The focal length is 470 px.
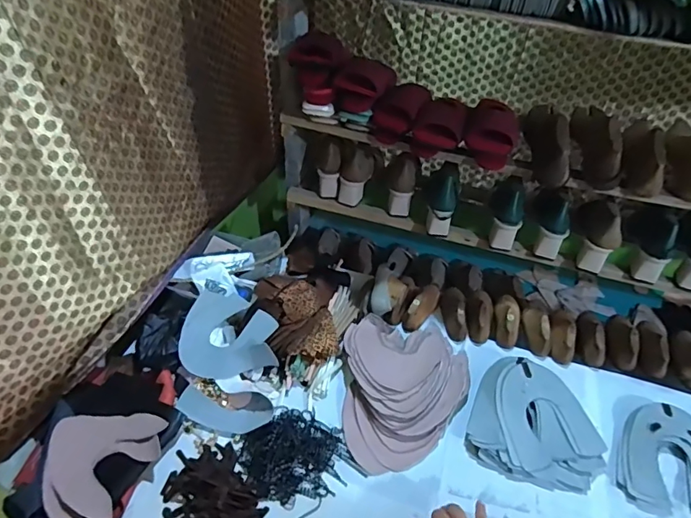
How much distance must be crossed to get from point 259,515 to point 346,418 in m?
0.21

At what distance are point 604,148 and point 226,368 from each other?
78.0 centimetres

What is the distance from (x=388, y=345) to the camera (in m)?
0.90

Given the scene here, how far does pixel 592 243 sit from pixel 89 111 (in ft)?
3.02

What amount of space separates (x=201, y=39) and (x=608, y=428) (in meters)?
1.03

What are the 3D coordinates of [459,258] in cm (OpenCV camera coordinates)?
(31.3, -0.2, 130.0)

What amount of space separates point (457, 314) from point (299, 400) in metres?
0.35

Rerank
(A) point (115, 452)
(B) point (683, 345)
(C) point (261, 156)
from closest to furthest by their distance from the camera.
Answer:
(A) point (115, 452) → (B) point (683, 345) → (C) point (261, 156)

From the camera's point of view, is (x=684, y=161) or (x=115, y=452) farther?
(x=684, y=161)

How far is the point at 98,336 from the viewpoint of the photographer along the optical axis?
2.778 feet

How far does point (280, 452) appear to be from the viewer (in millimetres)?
739

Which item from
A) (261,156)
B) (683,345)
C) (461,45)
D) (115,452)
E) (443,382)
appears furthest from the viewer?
(261,156)

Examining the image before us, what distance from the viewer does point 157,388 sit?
83.0 cm

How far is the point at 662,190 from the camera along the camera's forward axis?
84.6 centimetres

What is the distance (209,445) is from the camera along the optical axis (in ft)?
2.50

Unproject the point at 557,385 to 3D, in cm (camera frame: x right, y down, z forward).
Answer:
(36.5, 21.9, 81.9)

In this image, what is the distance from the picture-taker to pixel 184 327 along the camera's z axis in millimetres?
835

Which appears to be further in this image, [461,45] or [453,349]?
[461,45]

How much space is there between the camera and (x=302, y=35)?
940 millimetres

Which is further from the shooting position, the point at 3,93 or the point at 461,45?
the point at 461,45

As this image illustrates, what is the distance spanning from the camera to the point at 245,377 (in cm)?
84.7

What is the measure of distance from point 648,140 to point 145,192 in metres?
0.90

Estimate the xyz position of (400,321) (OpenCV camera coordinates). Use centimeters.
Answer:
(11.4, 12.9, 97.3)
